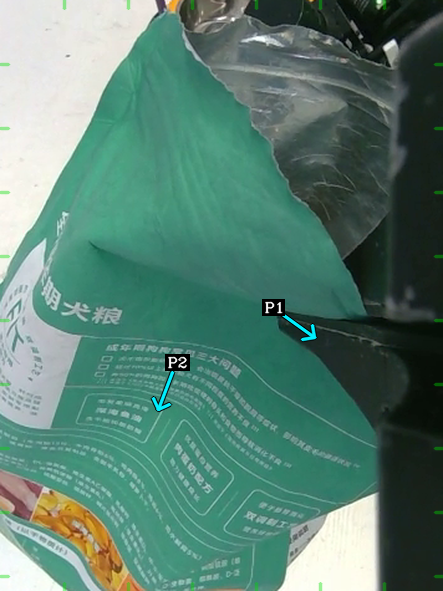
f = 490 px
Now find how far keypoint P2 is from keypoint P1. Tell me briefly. The actual distance between keypoint P1 and keypoint P2 is close to 81 millimeters.
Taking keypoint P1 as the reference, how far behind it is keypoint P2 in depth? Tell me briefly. The difference in camera distance, keypoint P2 minus keypoint P1, is 62 millimeters.
